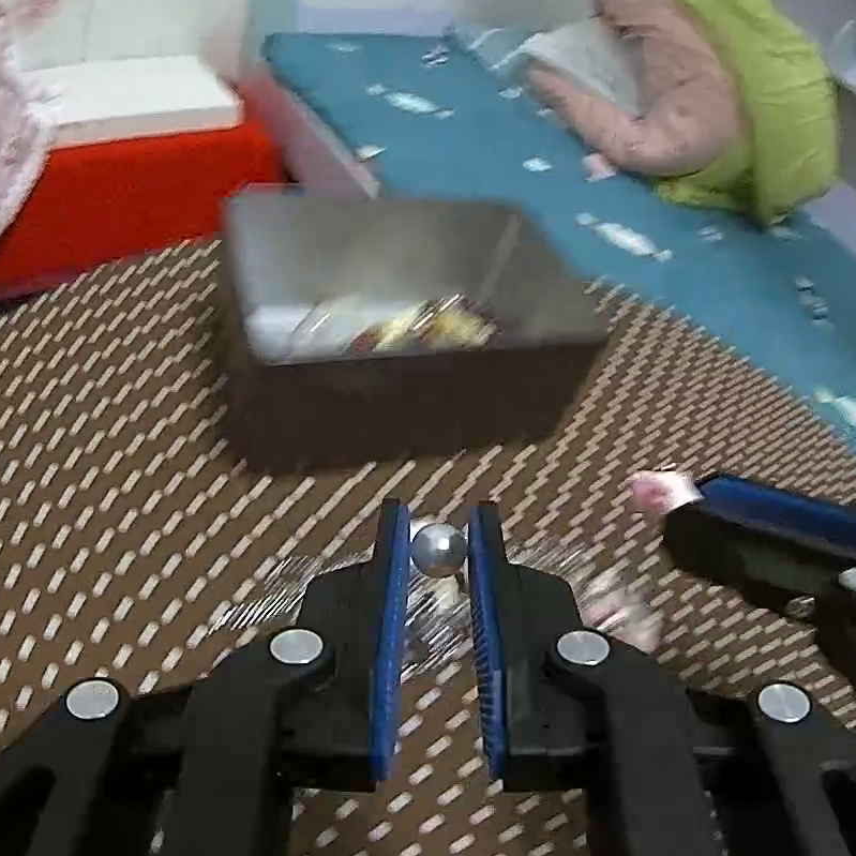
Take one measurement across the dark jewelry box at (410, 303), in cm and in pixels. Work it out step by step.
Physical size ≈ 11.3 cm
Edge pixels: (399, 198), (426, 455)
Apparent size = √((426 - 399)² + (455 - 198)²) = 258 px
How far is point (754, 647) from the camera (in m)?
0.239
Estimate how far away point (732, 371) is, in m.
0.385
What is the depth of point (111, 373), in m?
0.254
